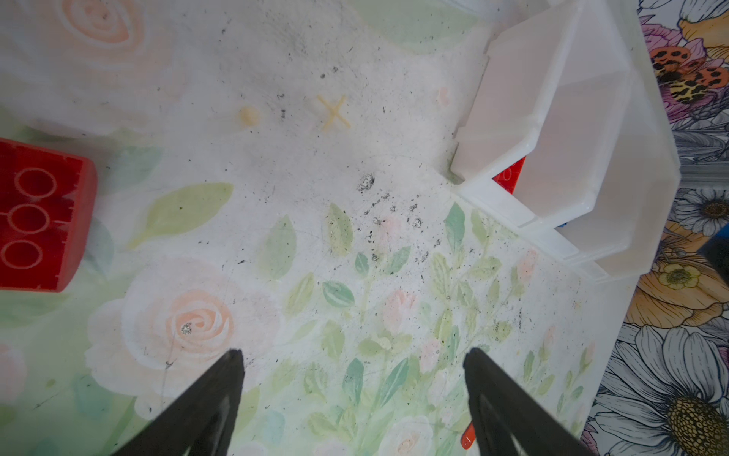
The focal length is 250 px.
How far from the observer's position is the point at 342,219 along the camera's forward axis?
0.215 m

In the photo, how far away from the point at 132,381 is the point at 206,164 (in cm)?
13.8

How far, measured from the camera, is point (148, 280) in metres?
0.159

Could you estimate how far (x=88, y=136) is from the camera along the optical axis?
0.138 m

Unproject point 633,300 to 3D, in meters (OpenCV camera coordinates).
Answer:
(0.695, 0.186, 0.639)

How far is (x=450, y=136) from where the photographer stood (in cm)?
25.7

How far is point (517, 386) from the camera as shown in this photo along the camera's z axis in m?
0.075

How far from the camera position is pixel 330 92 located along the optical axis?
19.5 centimetres

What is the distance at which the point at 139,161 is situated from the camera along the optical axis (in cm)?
14.9

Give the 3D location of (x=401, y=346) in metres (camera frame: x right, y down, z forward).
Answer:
(0.047, 0.123, 0.268)

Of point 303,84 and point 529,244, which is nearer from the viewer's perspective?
point 303,84

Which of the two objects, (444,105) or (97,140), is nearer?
(97,140)

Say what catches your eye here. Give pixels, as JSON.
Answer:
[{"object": "lone red brick", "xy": [40, 216]}]

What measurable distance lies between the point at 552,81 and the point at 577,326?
1.531ft

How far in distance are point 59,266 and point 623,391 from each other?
964 mm

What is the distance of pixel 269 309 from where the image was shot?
0.198 m

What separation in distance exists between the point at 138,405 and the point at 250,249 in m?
0.116

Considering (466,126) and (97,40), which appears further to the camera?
(466,126)
